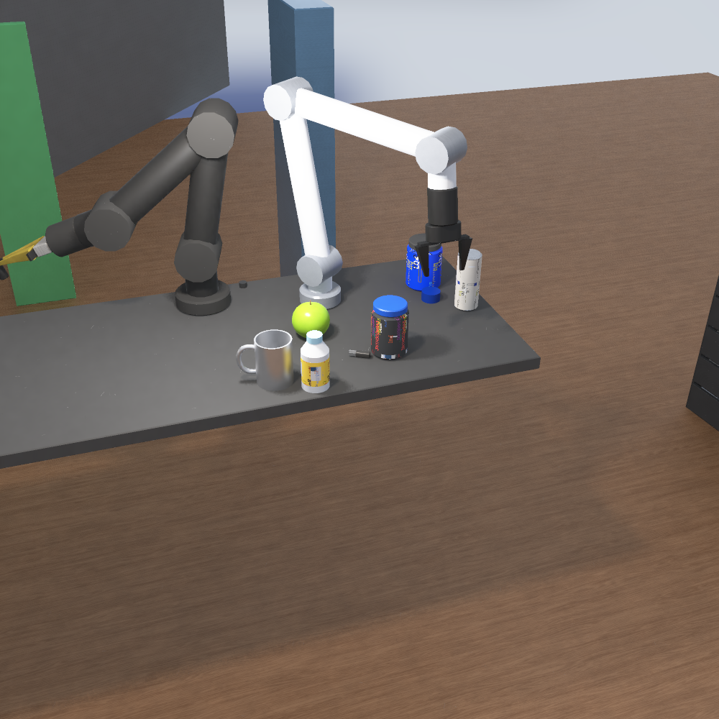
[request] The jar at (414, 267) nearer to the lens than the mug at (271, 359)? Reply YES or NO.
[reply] NO.
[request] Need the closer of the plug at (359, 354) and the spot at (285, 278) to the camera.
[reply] plug at (359, 354)
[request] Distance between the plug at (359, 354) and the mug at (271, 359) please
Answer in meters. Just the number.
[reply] 0.22
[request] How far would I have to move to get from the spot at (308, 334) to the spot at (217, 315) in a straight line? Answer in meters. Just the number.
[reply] 0.37
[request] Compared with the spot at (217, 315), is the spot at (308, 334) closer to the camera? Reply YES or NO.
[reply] YES.
